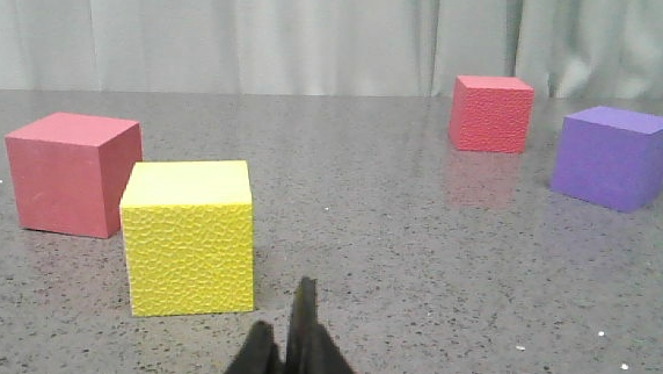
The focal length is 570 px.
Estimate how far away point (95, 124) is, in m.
0.37
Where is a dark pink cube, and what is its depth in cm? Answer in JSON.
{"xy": [71, 173], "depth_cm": 34.3}
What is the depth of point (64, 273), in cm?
31.9
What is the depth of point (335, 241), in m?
0.36
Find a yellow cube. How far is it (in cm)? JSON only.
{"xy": [187, 238], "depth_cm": 26.6}
